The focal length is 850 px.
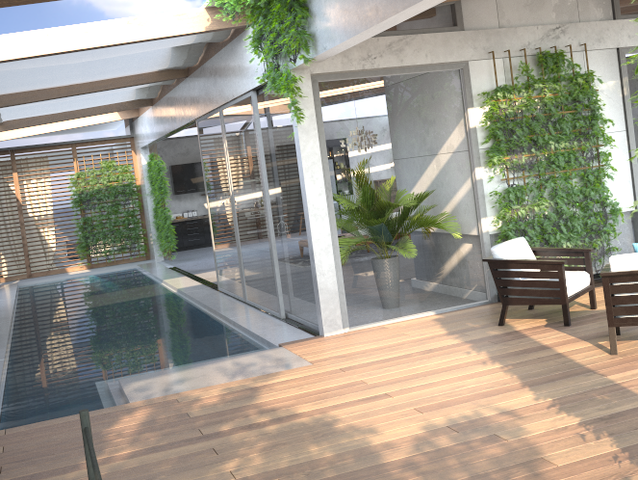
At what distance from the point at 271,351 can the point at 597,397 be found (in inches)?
143

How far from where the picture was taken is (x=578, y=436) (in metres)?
4.88

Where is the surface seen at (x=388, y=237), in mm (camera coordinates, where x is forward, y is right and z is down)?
(8947, 729, -27)

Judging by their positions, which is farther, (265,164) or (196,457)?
(265,164)

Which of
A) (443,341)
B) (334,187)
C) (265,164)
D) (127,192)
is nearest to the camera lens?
(443,341)

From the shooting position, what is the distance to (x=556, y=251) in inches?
332

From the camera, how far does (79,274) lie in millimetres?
20106

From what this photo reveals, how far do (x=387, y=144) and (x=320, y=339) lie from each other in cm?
214

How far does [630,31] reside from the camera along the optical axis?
9.76 metres

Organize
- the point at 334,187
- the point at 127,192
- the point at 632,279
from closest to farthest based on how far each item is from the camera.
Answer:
the point at 632,279 < the point at 334,187 < the point at 127,192

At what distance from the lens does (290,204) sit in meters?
9.52

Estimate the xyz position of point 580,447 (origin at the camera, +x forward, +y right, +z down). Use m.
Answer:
(4.70, 1.44, 1.14)

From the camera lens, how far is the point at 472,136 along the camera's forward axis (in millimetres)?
9179

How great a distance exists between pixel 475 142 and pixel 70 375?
491cm

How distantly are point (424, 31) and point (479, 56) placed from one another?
2.26 feet

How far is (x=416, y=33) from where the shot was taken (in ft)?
29.3

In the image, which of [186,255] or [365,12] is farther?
[186,255]

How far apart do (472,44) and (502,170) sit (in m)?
1.40

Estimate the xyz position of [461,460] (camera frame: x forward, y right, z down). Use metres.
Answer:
(4.77, 0.79, 1.21)

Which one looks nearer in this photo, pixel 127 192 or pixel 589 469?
pixel 589 469

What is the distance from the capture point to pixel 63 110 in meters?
16.3

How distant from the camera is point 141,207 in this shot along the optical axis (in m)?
21.3

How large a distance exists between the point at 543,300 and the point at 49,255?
51.1 ft
